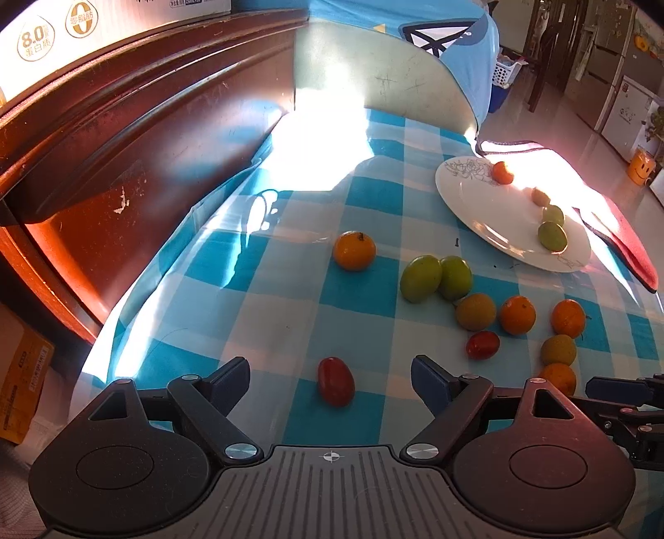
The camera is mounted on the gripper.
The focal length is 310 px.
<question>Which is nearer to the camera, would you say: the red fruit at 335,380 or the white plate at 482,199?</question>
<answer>Pretty sure it's the red fruit.</answer>
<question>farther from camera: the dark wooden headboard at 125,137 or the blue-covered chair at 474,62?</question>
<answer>The blue-covered chair is farther.</answer>
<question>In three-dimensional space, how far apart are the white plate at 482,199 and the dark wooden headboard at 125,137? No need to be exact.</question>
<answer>Straight line: 34 cm.</answer>
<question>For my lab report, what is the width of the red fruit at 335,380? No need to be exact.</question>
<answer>Somewhere near 2 cm.</answer>
